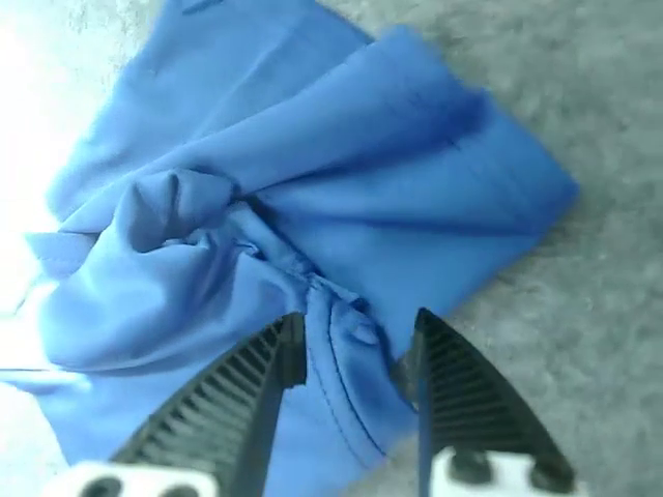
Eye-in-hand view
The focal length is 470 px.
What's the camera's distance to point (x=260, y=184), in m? approximately 0.163 metres
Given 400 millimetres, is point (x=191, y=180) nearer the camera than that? yes
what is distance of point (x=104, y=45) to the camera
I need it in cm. approximately 19.7 centimetres
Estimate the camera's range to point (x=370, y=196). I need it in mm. approximately 158 millimetres
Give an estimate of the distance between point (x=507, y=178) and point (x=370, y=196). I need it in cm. approximately 4.3 centimetres
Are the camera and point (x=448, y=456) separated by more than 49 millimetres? yes
